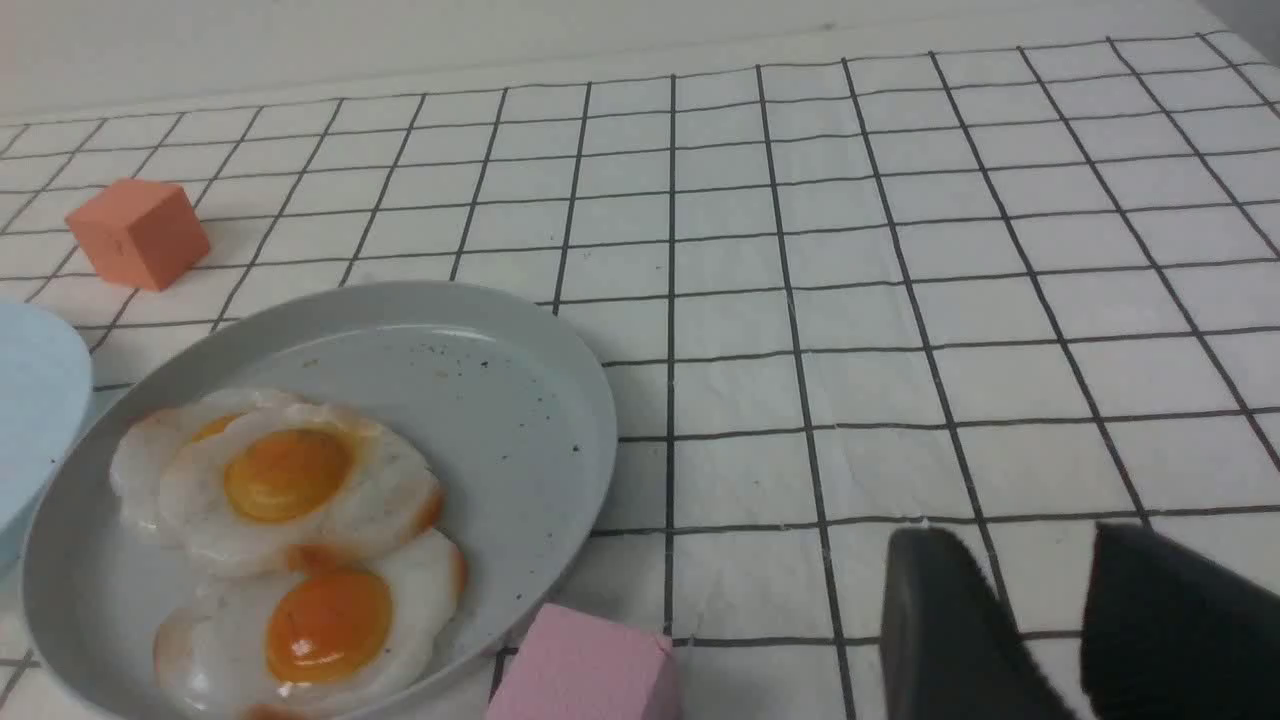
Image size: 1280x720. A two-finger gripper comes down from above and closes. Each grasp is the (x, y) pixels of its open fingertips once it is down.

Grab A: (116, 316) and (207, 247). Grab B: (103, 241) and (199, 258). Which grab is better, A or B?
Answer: B

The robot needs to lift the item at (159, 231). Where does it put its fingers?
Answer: [[63, 253], [192, 285]]

